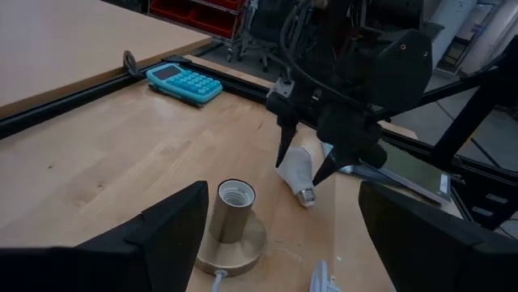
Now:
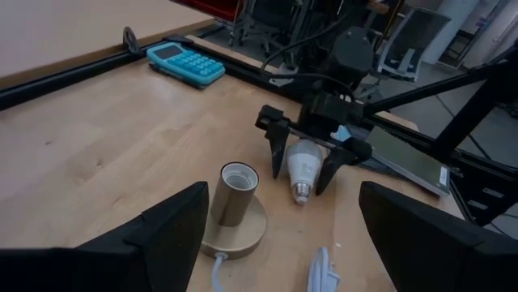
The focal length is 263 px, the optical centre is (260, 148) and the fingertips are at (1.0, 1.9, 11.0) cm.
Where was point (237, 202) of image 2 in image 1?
[235, 219]
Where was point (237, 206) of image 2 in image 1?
[235, 222]
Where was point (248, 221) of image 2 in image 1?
[247, 238]
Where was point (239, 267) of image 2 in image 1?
[238, 284]
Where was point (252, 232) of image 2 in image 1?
[252, 248]
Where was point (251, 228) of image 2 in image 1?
[250, 244]
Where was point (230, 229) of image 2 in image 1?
[229, 246]
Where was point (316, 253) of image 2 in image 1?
[316, 267]
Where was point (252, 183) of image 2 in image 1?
[249, 199]
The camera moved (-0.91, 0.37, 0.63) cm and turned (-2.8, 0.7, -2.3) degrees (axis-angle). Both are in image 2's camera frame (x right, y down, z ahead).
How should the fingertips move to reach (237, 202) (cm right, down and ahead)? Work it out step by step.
Same point in image 1: (235, 219)
Lens distortion: small
Corrected for the turn = (235, 219) rotated by (2.8, -0.7, 2.3) degrees = (230, 204)
Shift in x = 230 − 237 = -7 px, too small to triangulate
Estimated depth ≈ 27.5 cm
Right of the camera = (x − centre x) × depth ÷ focal length = (237 − 260) × 27.5 ÷ 263 = -2.4 cm
Down from the camera = (y − centre y) × depth ÷ focal length = (202 − 148) × 27.5 ÷ 263 = 5.6 cm
Offset = (right, down, depth) − fingertips = (-2.4, 5.6, 27.5) − (1.0, 1.9, 11.0) = (-3.4, 3.7, 16.5) cm
Would closing now pinch that exact spot? no
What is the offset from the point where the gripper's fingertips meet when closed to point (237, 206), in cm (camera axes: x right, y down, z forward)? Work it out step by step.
Same point in image 1: (235, 222)
Lens distortion: small
Corrected for the turn = (235, 222) rotated by (2.8, -0.7, 2.3) degrees = (229, 207)
Shift in x = 229 − 237 = -8 px, too small to triangulate
Estimated depth ≈ 27.8 cm
Right of the camera = (x − centre x) × depth ÷ focal length = (237 − 260) × 27.8 ÷ 263 = -2.4 cm
Down from the camera = (y − centre y) × depth ÷ focal length = (206 − 148) × 27.8 ÷ 263 = 6.1 cm
Offset = (right, down, depth) − fingertips = (-2.4, 6.1, 27.8) − (1.0, 1.9, 11.0) = (-3.4, 4.2, 16.8) cm
Would closing now pinch that exact spot? no
